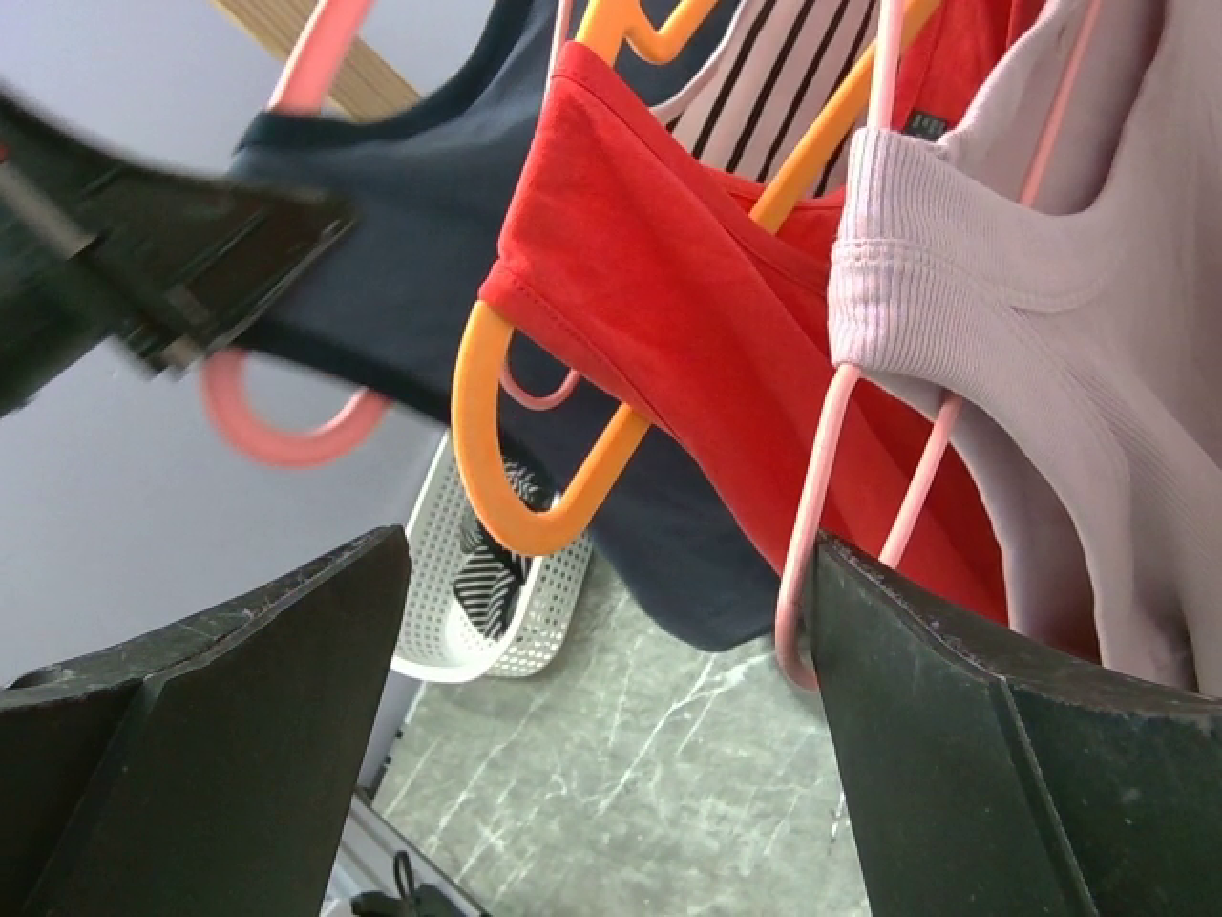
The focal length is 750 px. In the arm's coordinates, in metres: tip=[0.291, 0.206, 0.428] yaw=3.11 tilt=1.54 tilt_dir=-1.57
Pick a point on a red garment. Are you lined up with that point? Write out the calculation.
Red garment: pixel (638, 268)
Where the gripper would land, going straight down: (1100, 849)
Gap right in the image ≈ 0.002 m
Gap up in the image ≈ 0.094 m
Image right, in the arm's axes = (cos(yaw), sin(yaw)) = (cos(3.11), sin(3.11)) = (-1.000, 0.032)
Image up, in the arm's axes = (-sin(yaw), cos(yaw)) = (-0.032, -1.000)
Move = gap right · image right + gap up · image up = 0.002 · (-1.000, 0.032) + 0.094 · (-0.032, -1.000) = (-0.005, -0.094) m
New position = tip + move = (0.291, 0.206) + (-0.005, -0.094) = (0.286, 0.112) m
Distance to move = √((-0.005)² + (-0.094)²) = 0.094 m
Lined up (within 0.02 m)? 0.094 ≥ 0.02, so no
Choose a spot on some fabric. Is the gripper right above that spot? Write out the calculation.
Fabric: pixel (375, 316)
Where the gripper would land, going straight down: (1100, 849)
Gap right in the image ≈ -0.127 m
Gap up in the image ≈ 0.154 m
Image right, in the arm's axes = (cos(yaw), sin(yaw)) = (cos(3.11), sin(3.11)) = (-1.000, 0.032)
Image up, in the arm's axes = (-sin(yaw), cos(yaw)) = (-0.032, -1.000)
Move = gap right · image right + gap up · image up = -0.127 · (-1.000, 0.032) + 0.154 · (-0.032, -1.000) = (0.122, -0.158) m
New position = tip + move = (0.291, 0.206) + (0.122, -0.158) = (0.413, 0.048) m
Distance to move = √(0.122² + (-0.158)²) = 0.200 m
Lined up (within 0.02 m)? 0.200 ≥ 0.02, so no
